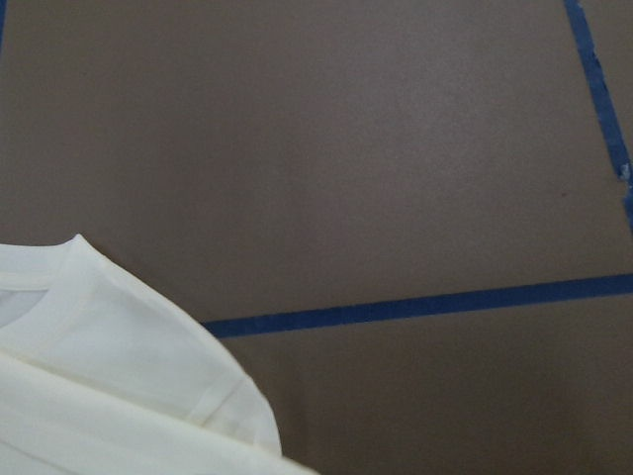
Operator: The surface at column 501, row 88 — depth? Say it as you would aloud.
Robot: Twenty-seven centimetres.
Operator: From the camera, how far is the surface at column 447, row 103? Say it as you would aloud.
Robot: Twenty-eight centimetres.
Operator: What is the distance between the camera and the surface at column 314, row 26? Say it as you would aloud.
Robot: Thirty centimetres.
